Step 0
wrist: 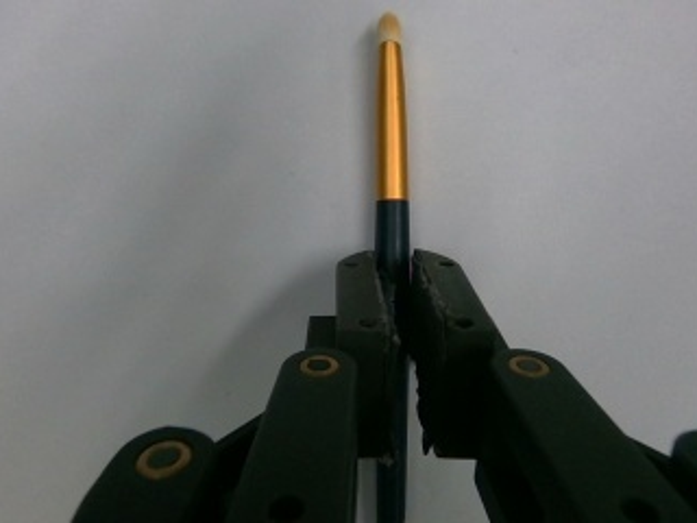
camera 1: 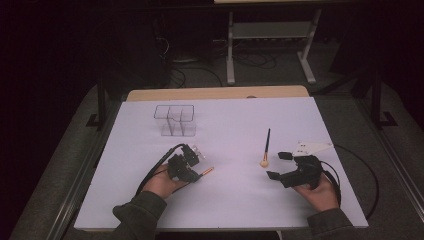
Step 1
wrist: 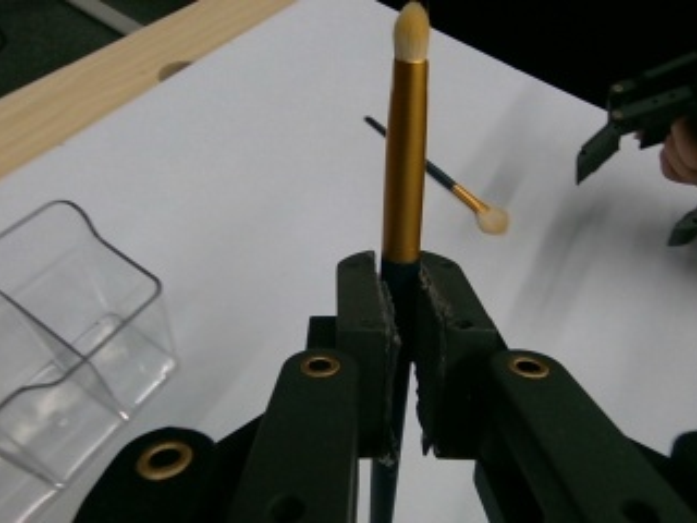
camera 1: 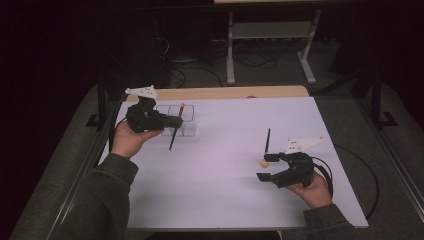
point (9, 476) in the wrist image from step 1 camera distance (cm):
18.8
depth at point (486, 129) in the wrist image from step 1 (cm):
46.2
